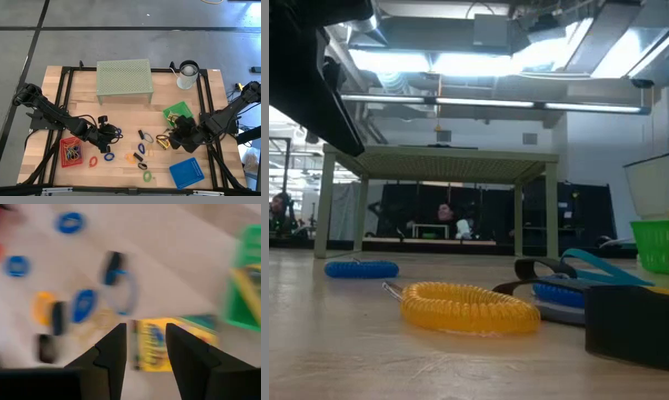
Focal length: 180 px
Shift the hand to face the yellow crayon-like box near [150, 346]: how much over and up or down? Answer in m. Positive means left and up.

-0.015, -0.090

Advance the TCP 0.2 m along its approach direction: would it remain short of the yellow crayon-like box near [150, 346]?

No.

